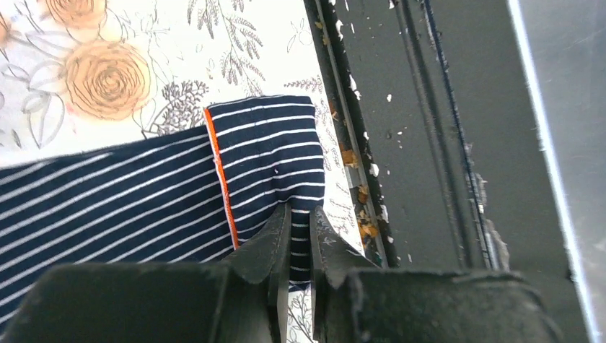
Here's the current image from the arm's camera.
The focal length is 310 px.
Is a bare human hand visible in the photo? No, none is visible.
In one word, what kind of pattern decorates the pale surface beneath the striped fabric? Floral
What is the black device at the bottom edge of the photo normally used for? Gripping and holding objects
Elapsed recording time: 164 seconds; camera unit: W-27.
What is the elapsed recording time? 164 seconds
what is distance of point (41, 129) to the camera
[centimetres] No need to be exact. Number only. 15
Point (363, 263) — depth? [centimetres] No need to be exact. Number only. 8
For this image, determine the depth of the point at (141, 185). [centimetres] No need to be exact. Number only. 15
Say the depth of point (562, 23). [centimetres] No need to be exact. Number only. 21
